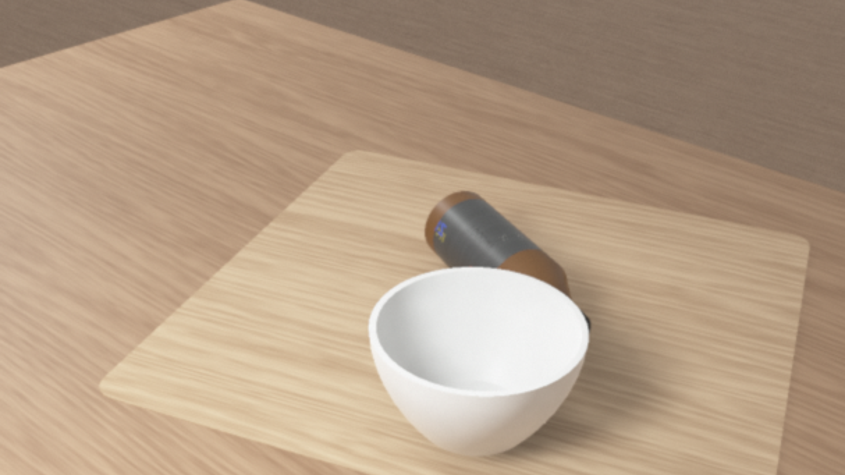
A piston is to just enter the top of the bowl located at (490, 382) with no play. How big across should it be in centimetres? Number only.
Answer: 12.7
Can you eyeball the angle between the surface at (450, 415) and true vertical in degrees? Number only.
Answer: 15
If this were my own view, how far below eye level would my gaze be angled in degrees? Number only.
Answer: 31
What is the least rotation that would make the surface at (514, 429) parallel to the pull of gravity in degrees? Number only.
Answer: 24
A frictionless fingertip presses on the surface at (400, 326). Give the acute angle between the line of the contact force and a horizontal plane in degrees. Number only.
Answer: 18
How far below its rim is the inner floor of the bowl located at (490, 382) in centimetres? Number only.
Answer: 6.9
